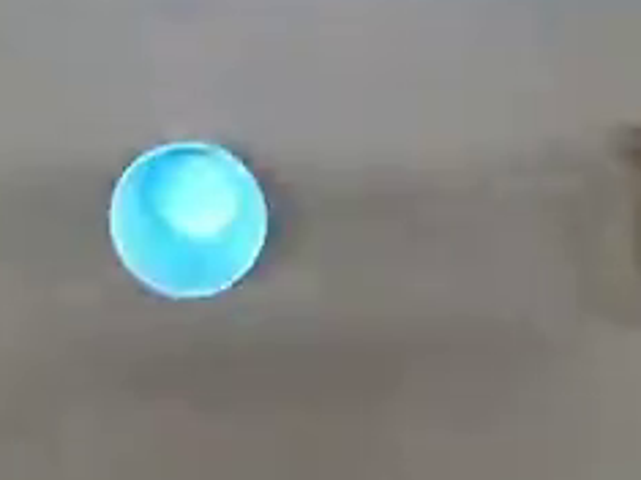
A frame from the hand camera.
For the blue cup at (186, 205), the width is 82 millimeters.
